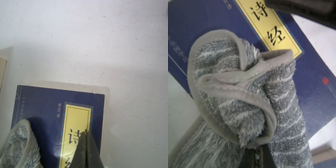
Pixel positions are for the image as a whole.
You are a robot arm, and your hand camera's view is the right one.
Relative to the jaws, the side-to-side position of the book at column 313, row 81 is 6.2 centimetres right.
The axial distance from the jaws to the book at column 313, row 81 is 3.2 centimetres.
